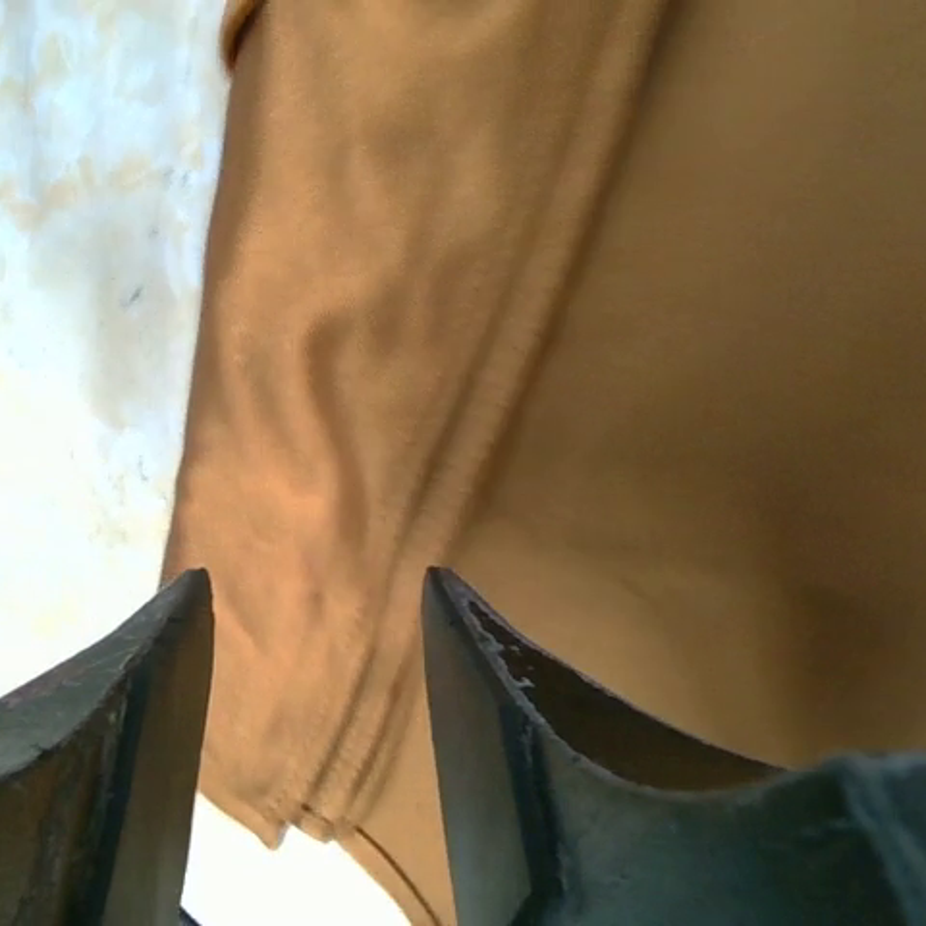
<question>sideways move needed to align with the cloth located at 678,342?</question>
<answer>For the cloth located at 678,342: 0.059 metres to the right.</answer>
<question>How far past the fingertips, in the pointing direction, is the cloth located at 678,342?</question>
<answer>0.022 metres from the fingertips.</answer>
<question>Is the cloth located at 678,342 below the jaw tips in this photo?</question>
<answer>No.</answer>
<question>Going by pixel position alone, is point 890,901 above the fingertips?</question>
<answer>No.</answer>
